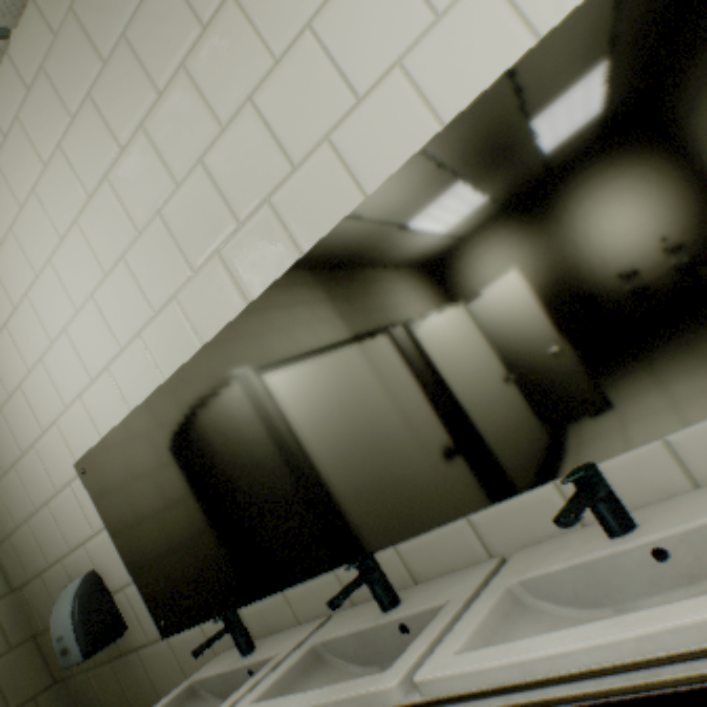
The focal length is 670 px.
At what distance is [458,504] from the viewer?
1.78 m

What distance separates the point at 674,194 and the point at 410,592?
1.13 meters

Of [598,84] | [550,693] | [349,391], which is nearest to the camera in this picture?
[550,693]

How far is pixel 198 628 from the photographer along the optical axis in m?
2.47

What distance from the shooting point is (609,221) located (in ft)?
4.80

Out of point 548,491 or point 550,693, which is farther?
point 548,491

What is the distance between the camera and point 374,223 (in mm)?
1728

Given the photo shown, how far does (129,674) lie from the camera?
280 cm

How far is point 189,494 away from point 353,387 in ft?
2.78

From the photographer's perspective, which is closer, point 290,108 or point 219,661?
point 290,108

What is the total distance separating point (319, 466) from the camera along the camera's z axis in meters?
1.99

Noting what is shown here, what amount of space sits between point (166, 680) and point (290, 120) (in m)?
2.23

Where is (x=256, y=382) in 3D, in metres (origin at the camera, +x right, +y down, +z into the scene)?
(-0.31, 0.09, 2.05)

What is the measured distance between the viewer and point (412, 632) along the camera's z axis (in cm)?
167

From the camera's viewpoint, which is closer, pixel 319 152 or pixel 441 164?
pixel 441 164

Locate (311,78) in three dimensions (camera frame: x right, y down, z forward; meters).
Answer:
(-0.12, -0.70, 1.73)

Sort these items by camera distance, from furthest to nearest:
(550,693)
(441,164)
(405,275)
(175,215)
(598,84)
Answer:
1. (175,215)
2. (405,275)
3. (441,164)
4. (598,84)
5. (550,693)

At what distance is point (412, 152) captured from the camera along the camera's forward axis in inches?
64.5

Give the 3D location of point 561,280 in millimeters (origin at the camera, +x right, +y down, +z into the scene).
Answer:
(425, -155, 1534)

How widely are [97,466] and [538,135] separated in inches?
79.4

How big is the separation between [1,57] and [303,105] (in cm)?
141

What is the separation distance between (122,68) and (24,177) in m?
0.71

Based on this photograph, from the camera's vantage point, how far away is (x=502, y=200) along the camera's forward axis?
1559 millimetres
